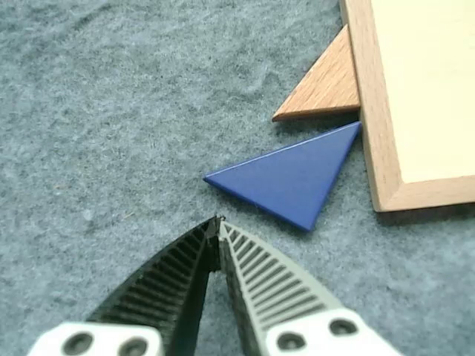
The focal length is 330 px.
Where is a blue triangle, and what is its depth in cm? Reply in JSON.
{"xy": [293, 179], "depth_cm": 13.0}
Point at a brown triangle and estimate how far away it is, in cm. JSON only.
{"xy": [326, 89], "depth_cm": 13.2}
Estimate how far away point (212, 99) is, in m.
0.145
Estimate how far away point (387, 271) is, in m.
0.128
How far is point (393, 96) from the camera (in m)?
0.135
